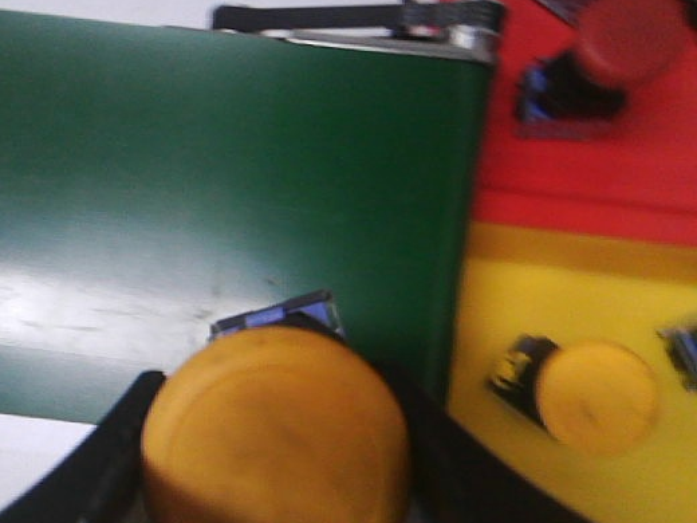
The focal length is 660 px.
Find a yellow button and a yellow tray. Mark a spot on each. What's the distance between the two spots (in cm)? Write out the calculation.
Yellow button: pixel (275, 435), depth ~ 8.9 cm
Yellow tray: pixel (567, 287), depth ~ 29.4 cm
Offset in the image plane ~ 13.3 cm
Depth offset = 29.4 - 8.9 = 20.5 cm
Straight-line distance = sqrt(offset in the image plane**2 + depth offset**2) = sqrt(13.3**2 + 20.5**2) = 24.4 cm
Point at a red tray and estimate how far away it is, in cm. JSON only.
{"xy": [626, 183], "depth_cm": 29.9}
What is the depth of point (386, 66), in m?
0.245
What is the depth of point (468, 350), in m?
0.292
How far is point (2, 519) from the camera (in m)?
0.073
